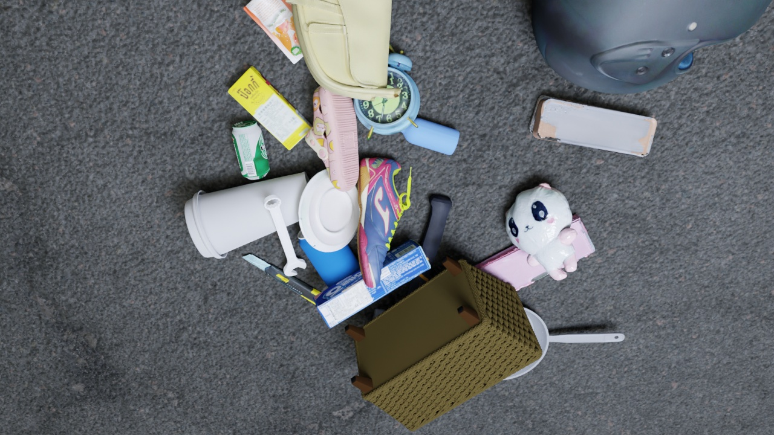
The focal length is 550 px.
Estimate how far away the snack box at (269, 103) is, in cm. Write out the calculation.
Edge pixels: (239, 77), (301, 140)
Real span parallel to the image plane ~ 15.7 cm
Span in pixels = sqrt((301 - 239)**2 + (140 - 77)**2) = 88 px
Depth = focal length * real span / span in pixels = 550 * 15.7 / 88 = 98.1 cm
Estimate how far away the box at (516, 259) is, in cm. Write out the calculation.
Edge pixels: (480, 269), (581, 219)
Real span parallel to the image plane ~ 22.8 cm
Span in pixels = sqrt((581 - 480)**2 + (269 - 219)**2) = 113 px
Depth = focal length * real span / span in pixels = 550 * 22.8 / 113 = 111.0 cm
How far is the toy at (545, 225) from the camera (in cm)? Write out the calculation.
Edge pixels: (548, 184), (548, 274)
Real span parallel to the image plane ~ 17.0 cm
Span in pixels = 274 - 184 = 90 px
Depth = focal length * real span / span in pixels = 550 * 17.0 / 90 = 103.9 cm
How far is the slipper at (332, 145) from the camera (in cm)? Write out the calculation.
Edge pixels: (330, 91), (334, 187)
Real span parallel to the image plane ~ 17.0 cm
Span in pixels = sqrt((334 - 330)**2 + (187 - 91)**2) = 96 px
Depth = focal length * real span / span in pixels = 550 * 17.0 / 96 = 97.4 cm
